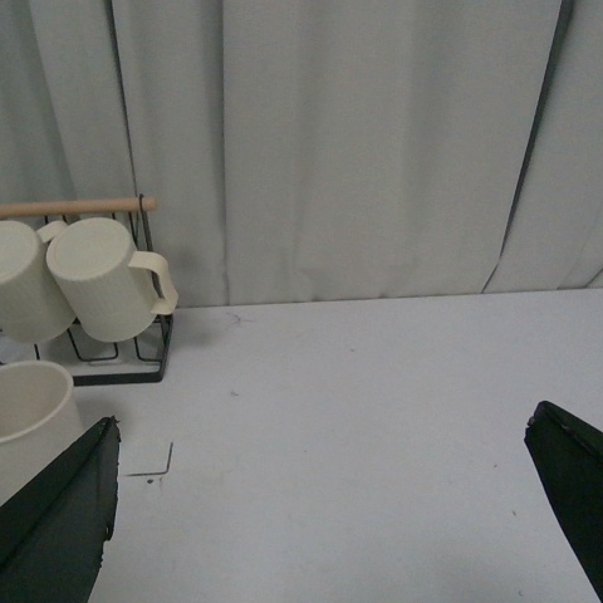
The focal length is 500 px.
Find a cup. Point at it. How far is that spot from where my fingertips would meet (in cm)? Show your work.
Where the fingertips would meet: at (302, 419), depth ≈ 10.0 cm
Cup: at (96, 264), depth ≈ 42.7 cm
Ahead = object depth - fingertip depth = 42.7 - 10.0 = 32.7 cm
Right of the fingertips ≈ -15.1 cm
Down from the fingertips ≈ -5.9 cm
Distance = √(ahead² + right² + down²) = √(32.7² + (-15.1)² + (-5.9)²) = 36.5 cm
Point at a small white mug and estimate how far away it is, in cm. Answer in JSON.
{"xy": [13, 417], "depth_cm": 42.2}
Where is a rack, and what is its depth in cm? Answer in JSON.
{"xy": [132, 207], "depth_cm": 49.5}
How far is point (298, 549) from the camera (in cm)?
36.0
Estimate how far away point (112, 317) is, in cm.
46.5
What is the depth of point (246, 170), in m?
0.537
